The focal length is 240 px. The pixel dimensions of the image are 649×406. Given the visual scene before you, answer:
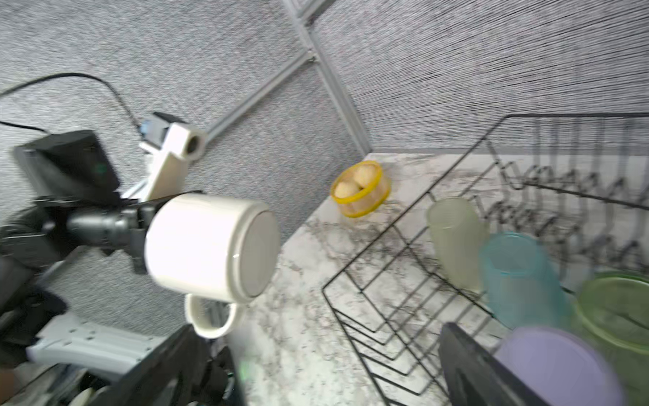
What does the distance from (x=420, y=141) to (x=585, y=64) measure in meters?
0.385

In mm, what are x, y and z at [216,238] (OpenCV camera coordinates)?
(-82, 25, 181)

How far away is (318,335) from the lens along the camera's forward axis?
1.588 ft

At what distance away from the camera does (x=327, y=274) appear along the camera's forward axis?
591 mm

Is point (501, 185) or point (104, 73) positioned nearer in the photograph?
point (501, 185)

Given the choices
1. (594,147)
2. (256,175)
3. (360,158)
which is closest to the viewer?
(594,147)

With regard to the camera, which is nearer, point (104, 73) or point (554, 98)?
point (554, 98)

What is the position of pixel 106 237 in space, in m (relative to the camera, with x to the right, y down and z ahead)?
(-0.229, 0.034, 0.248)

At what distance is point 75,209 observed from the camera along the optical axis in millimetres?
257

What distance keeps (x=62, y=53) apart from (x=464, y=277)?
90.2 centimetres

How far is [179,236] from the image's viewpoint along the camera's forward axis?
0.187 meters

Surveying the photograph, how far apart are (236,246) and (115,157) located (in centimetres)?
64.4

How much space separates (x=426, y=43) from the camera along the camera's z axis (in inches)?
22.43

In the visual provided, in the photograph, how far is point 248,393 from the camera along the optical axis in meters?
0.478

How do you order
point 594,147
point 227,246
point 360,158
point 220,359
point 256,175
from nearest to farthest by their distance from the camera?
point 227,246 → point 594,147 → point 220,359 → point 256,175 → point 360,158

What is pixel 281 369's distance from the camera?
1.555 feet

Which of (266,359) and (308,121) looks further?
(308,121)

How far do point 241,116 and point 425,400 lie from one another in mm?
750

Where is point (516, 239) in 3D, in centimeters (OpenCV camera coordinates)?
(21.2, 3.8, 27.7)

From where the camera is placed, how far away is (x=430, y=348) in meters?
0.359

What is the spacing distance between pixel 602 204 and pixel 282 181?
731 millimetres

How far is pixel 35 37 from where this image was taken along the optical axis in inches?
19.56

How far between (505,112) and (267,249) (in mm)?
601
